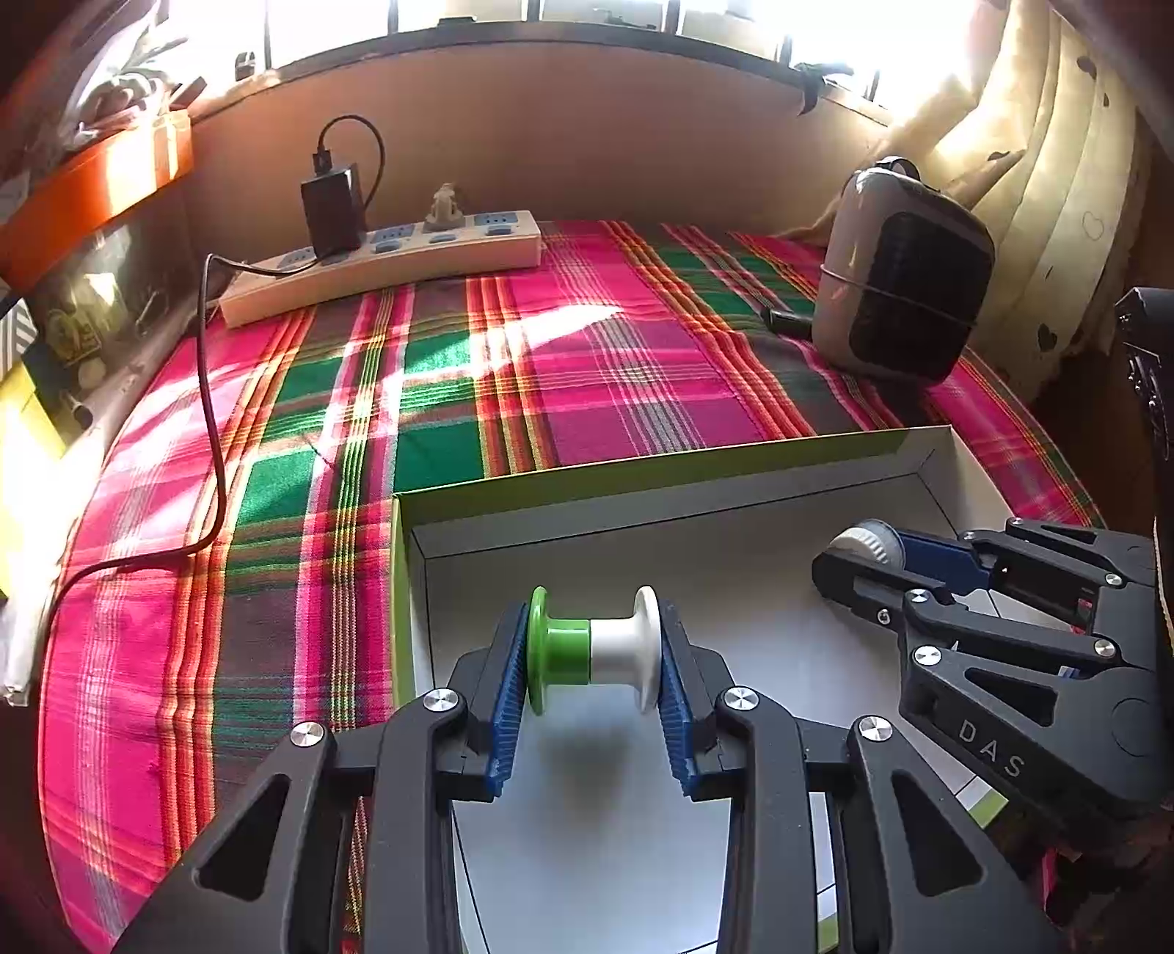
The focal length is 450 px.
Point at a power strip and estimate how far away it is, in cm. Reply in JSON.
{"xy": [491, 240], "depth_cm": 27.4}
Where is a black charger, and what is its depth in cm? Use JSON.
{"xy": [332, 200], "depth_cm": 22.8}
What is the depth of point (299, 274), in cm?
24.9
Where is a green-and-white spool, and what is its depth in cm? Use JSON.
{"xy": [564, 650], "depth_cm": 10.3}
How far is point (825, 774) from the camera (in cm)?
6.0
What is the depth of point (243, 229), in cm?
31.7
